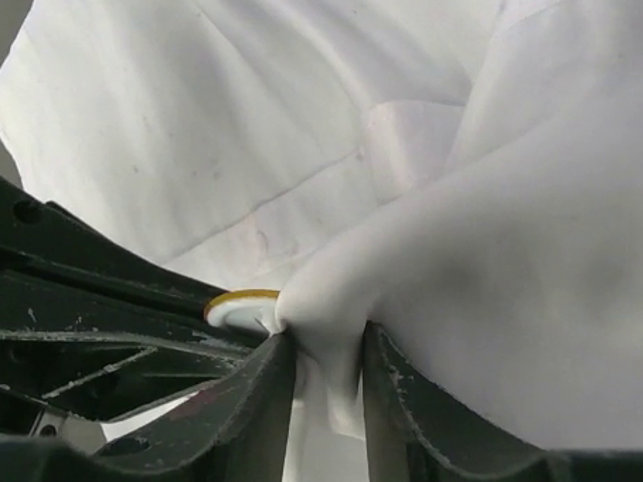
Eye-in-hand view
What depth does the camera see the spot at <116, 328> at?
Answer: around 14.6 cm
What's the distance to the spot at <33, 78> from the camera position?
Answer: around 41.3 cm
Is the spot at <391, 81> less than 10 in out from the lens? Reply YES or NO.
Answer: YES
